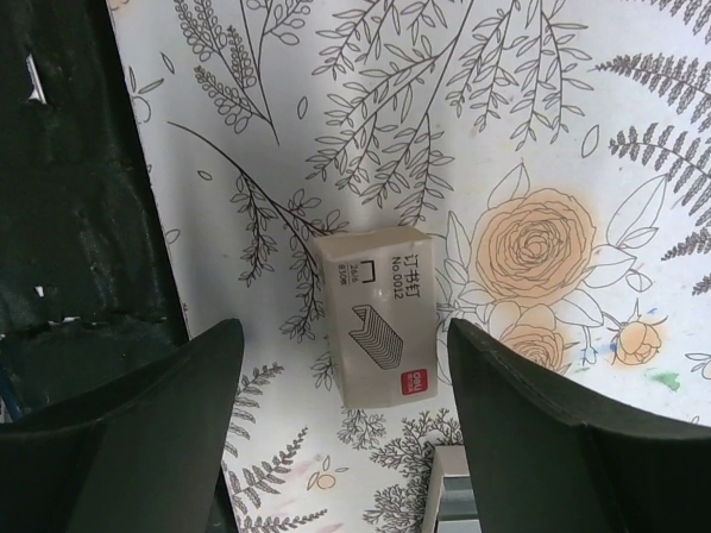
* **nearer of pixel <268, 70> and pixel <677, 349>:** pixel <268, 70>
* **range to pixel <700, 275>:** 0.158m
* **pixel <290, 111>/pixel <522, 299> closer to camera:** pixel <290, 111>
